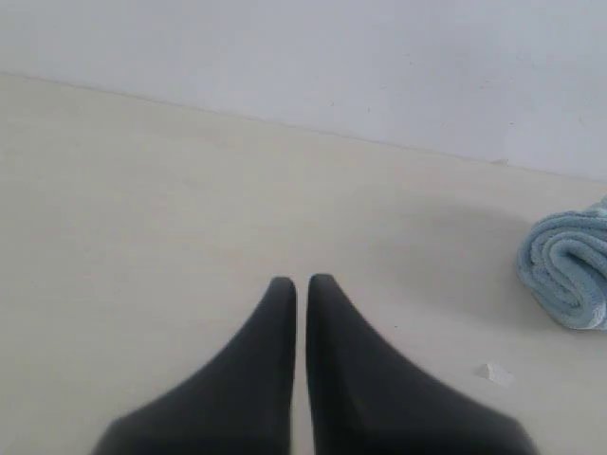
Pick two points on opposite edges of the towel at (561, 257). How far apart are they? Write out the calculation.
Physical size ~ 9.6 cm
Edges: (561, 212), (561, 325)
Apparent size = 325 - 212 = 113 px
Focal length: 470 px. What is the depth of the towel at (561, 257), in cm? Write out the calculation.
Depth = focal length * physical size / apparent size = 470 * 9.6 / 113 = 39.9 cm
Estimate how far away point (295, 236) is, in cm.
43.8
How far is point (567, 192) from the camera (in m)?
0.635
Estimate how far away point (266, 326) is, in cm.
8.8
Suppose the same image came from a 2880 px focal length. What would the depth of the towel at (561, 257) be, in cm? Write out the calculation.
Depth = focal length * physical size / apparent size = 2880 * 9.6 / 113 = 244.7 cm
